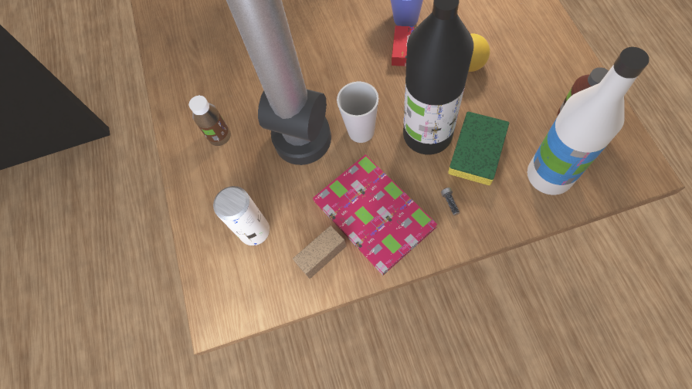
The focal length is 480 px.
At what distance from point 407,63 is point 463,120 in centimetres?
23.6

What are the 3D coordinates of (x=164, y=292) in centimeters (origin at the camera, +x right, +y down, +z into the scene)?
(-58.0, 31.1, 152.5)

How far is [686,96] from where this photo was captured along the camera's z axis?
1630mm

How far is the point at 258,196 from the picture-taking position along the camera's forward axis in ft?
2.733

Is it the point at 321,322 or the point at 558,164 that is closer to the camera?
the point at 558,164

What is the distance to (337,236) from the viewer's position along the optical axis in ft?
2.468

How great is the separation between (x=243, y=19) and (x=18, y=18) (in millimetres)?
2054

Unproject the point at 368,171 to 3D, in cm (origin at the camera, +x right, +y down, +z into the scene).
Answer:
(3.9, -3.9, 81.5)

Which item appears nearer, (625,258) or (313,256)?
(313,256)

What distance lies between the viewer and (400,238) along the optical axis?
0.764 m

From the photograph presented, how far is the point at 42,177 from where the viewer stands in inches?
68.13

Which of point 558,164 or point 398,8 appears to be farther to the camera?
point 398,8

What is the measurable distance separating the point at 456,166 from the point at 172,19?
0.674 meters

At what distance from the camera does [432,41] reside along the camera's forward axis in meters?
0.600

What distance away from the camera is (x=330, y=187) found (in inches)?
31.90

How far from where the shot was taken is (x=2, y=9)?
2.078 metres

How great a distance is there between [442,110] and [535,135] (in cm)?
22.6
